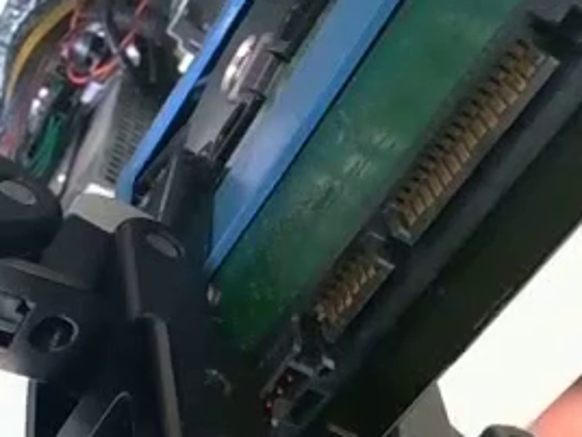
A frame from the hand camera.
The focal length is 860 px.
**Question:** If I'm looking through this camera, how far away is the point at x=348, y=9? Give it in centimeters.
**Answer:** 12.6 cm

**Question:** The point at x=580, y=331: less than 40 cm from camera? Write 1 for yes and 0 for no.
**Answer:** 0

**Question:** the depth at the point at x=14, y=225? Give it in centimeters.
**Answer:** 10.1 cm

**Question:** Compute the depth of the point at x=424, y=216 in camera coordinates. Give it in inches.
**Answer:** 3.9 in

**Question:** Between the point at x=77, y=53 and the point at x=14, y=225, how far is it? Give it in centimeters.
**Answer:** 32.3 cm

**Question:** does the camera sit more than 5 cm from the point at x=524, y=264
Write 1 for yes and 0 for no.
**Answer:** 1

